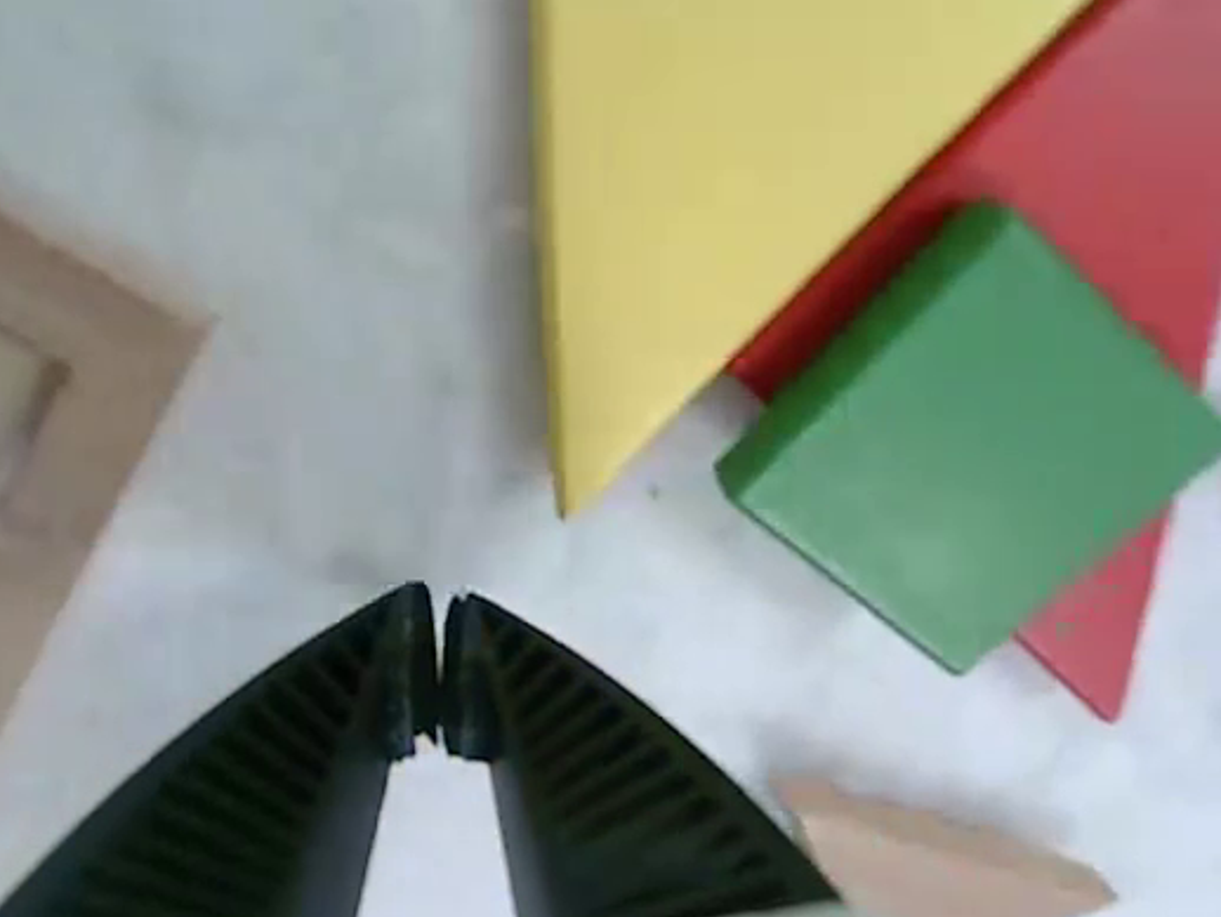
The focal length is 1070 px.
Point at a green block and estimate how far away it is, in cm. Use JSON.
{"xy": [974, 427], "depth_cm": 12.2}
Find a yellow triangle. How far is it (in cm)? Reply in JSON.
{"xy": [774, 156], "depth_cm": 12.2}
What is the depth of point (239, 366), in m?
0.13
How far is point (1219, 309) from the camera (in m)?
0.13
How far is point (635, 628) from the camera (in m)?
0.14
